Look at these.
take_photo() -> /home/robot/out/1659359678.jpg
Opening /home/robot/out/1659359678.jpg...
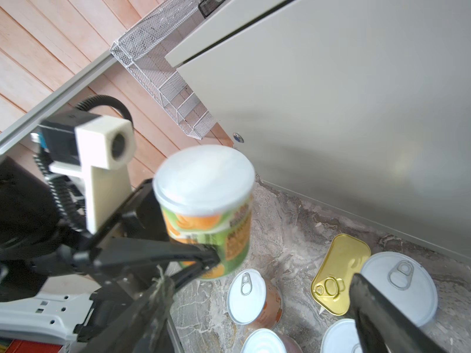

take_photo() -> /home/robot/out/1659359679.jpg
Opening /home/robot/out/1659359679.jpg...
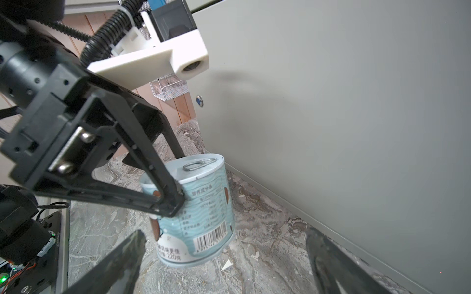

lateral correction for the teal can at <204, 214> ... left
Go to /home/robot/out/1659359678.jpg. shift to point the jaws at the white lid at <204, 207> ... left: 34 mm / up: 10 mm
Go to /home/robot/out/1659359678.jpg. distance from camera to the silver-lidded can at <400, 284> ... 227 mm
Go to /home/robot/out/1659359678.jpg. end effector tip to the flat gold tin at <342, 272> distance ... 231 mm
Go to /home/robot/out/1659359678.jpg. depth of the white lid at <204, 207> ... 130 mm
